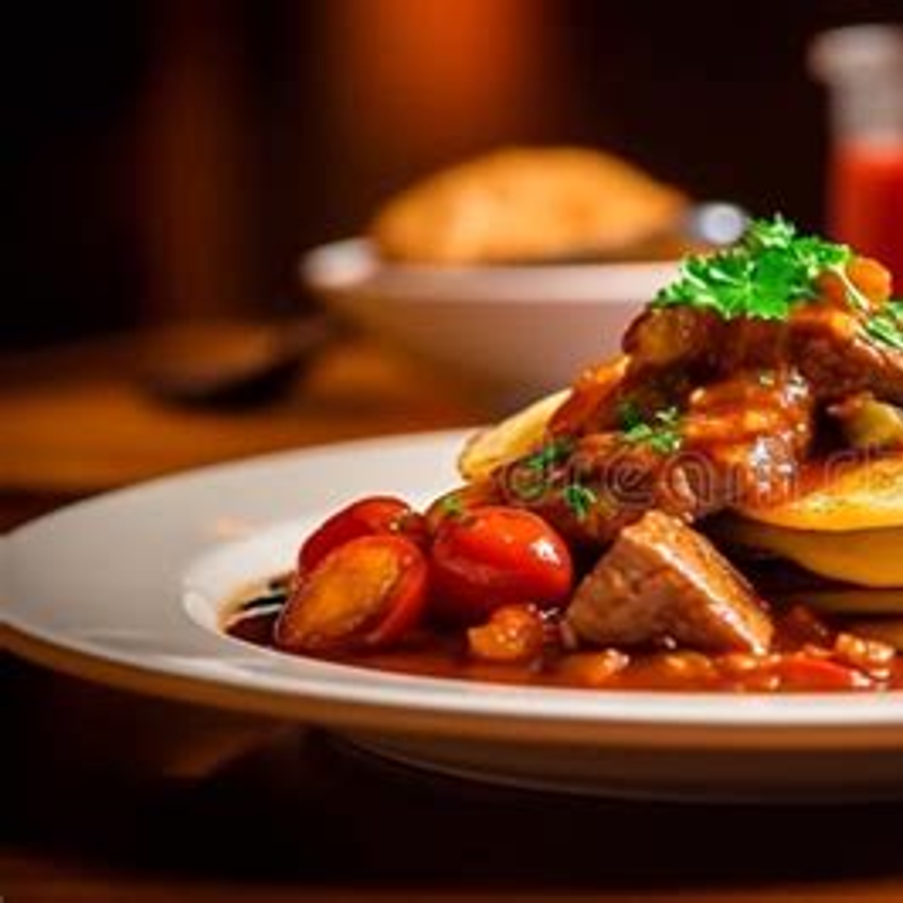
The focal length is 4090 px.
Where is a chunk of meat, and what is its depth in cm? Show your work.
Location: (667, 592)
Edges: (582, 582), (768, 616)
Apparent size = √((768 - 582)² + (616 - 582)²) = 189 px
True size ≈ 3.2 cm
Depth = focal length × true size / apparent size = 4090 × 3.2 / 189 = 69.2 cm
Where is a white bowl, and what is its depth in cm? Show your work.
Location: (487, 314)
Edges: (303, 280), (626, 324)
Apparent size = √((626 - 303)² + (324 - 280)²) = 326 px
True size ≈ 8.4 cm
Depth = focal length × true size / apparent size = 4090 × 8.4 / 326 = 105.4 cm
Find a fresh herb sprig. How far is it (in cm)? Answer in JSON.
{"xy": [796, 283], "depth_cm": 74.4}
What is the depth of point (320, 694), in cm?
61.8
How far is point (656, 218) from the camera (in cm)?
116.2
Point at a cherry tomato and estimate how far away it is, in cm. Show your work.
Location: (358, 595)
Edges: (276, 639), (426, 561)
Apparent size = √((426 - 276)² + (639 - 561)²) = 169 px
True size ≈ 2.9 cm
Depth = focal length × true size / apparent size = 4090 × 2.9 / 169 = 70.2 cm
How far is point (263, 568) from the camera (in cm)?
77.9
